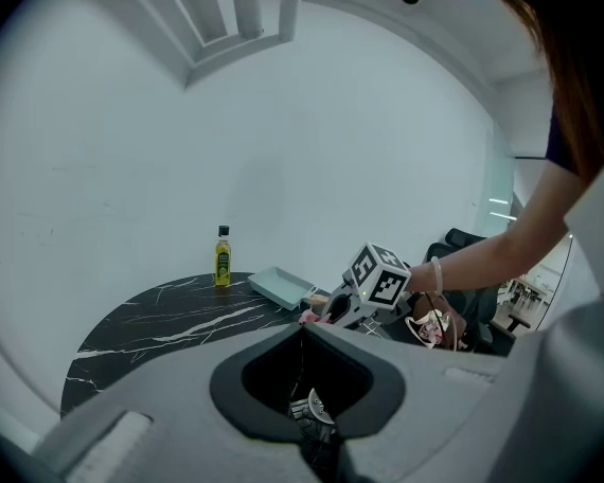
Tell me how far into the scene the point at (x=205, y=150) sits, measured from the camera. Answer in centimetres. 69.7
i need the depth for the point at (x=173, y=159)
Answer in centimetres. 67.4
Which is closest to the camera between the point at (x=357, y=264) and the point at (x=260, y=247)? point at (x=357, y=264)
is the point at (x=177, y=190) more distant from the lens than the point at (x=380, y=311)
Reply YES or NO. YES
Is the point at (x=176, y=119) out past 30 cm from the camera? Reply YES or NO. YES
